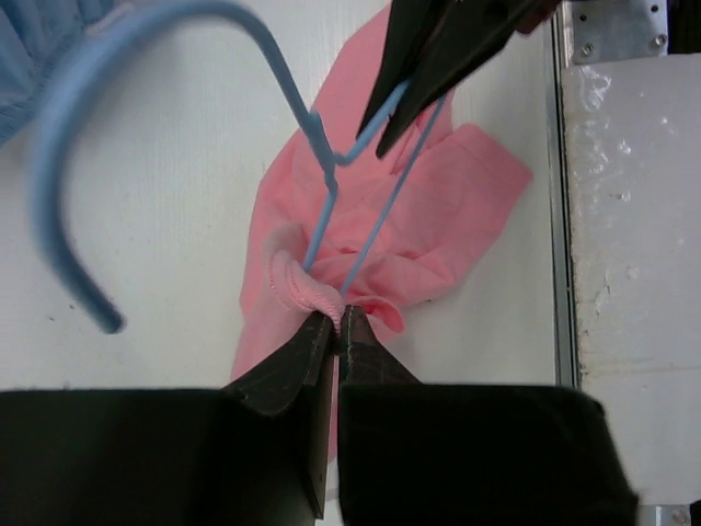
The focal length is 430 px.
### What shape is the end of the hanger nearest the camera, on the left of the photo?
A curved hook

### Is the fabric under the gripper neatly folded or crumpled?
Crumpled

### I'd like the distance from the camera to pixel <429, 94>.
17.2 cm

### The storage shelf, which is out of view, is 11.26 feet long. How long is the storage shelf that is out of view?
11.26 feet

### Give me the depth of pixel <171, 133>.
43.2 cm

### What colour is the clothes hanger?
Light blue

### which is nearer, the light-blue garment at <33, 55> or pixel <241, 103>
The light-blue garment at <33, 55>

